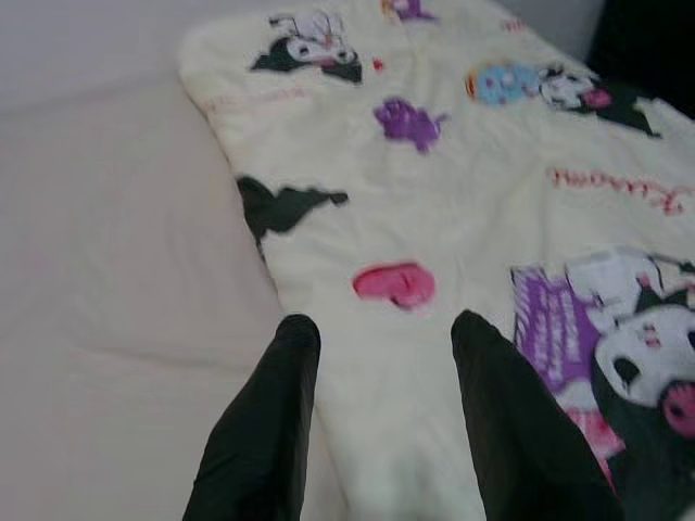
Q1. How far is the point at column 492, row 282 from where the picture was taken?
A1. 392 mm.

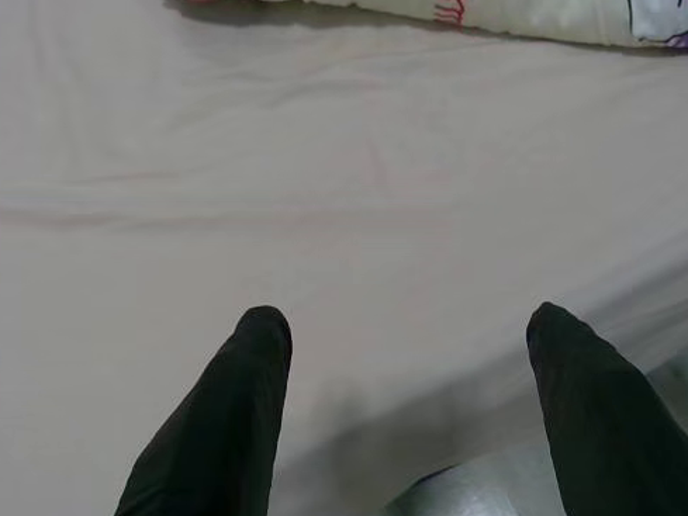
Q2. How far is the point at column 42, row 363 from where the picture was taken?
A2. 339 mm.

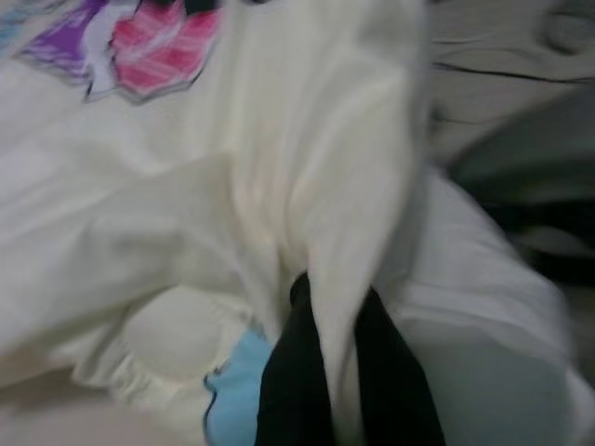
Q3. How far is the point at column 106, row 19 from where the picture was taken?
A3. 179 mm.

